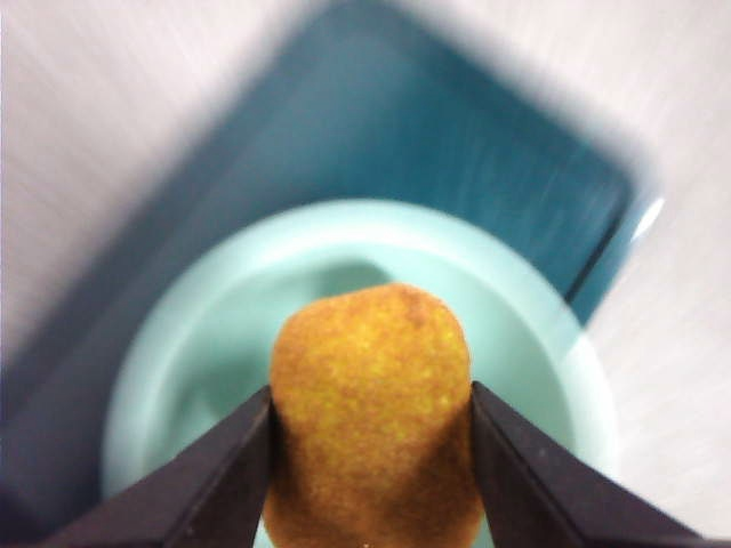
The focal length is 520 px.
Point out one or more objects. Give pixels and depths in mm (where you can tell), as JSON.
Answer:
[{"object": "teal-green bowl", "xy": [184, 343]}, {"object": "golden fruit", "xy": [372, 424], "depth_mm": 101}]

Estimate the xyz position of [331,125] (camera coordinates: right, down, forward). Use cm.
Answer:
(-1.7, -6.0, 20.9)

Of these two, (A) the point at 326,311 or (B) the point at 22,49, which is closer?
(A) the point at 326,311

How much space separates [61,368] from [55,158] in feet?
0.261

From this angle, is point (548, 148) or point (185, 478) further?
point (548, 148)

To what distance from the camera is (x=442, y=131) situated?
21.4cm

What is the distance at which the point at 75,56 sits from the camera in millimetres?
204

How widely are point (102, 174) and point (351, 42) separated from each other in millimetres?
112

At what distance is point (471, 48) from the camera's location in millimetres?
223

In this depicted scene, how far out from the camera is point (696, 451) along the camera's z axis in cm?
19.9

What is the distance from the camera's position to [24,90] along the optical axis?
7.88 inches

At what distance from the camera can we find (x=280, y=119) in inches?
8.18

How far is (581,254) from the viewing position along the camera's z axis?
0.679ft

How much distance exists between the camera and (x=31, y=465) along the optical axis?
17.4cm

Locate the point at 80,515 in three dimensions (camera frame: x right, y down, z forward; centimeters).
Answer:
(-9.7, 8.0, 17.2)

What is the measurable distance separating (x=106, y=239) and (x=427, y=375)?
14.5 cm

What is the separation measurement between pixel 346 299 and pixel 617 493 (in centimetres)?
6.5
